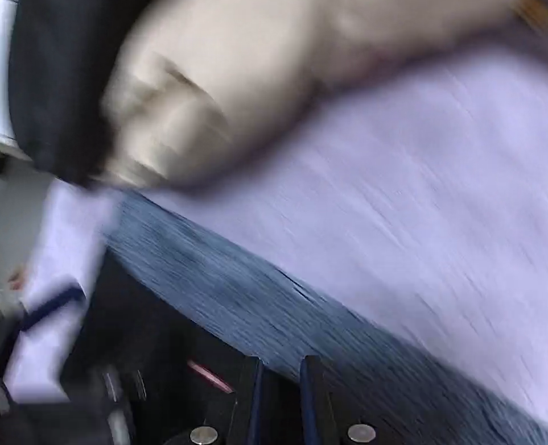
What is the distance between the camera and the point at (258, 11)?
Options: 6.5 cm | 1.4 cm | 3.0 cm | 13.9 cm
13.9 cm
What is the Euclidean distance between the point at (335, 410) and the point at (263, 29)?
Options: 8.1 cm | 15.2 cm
15.2 cm
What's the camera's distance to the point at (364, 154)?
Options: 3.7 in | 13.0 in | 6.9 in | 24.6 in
6.9 in
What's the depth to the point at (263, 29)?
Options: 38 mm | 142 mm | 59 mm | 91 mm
142 mm
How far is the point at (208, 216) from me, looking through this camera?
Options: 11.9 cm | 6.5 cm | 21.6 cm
21.6 cm
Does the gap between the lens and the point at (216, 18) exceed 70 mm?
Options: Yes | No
Yes
